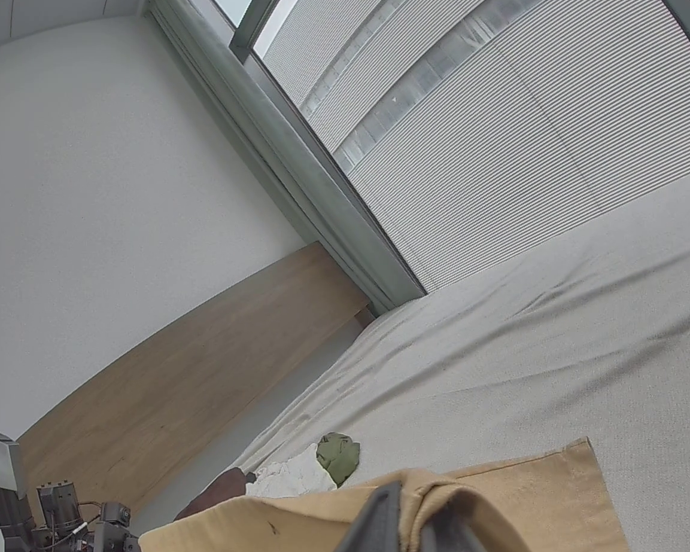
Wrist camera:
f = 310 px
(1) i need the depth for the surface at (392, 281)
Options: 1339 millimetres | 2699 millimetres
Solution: 1339 millimetres
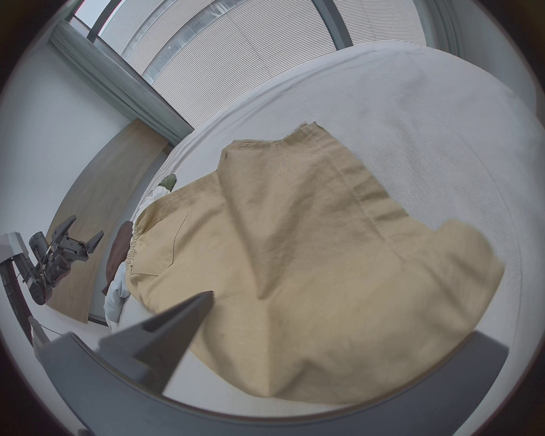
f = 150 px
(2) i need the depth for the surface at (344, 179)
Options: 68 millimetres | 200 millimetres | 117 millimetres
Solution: 117 millimetres
